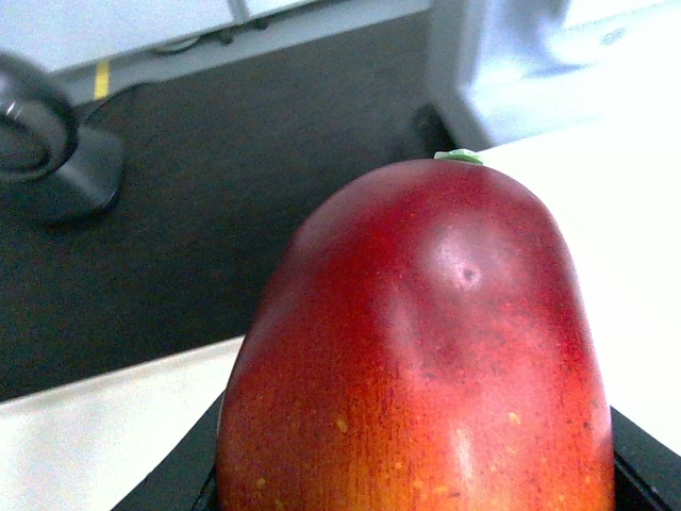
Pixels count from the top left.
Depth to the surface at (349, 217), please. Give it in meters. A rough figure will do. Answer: 0.08 meters.
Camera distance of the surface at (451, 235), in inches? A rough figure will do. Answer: 3 inches.
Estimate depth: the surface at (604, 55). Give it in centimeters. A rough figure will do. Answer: Somewhere near 30 centimeters.
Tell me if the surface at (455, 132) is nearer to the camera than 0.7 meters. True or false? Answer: True
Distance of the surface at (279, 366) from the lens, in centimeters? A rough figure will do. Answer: Maybe 7 centimeters.
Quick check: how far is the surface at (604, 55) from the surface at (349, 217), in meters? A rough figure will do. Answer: ~0.32 meters
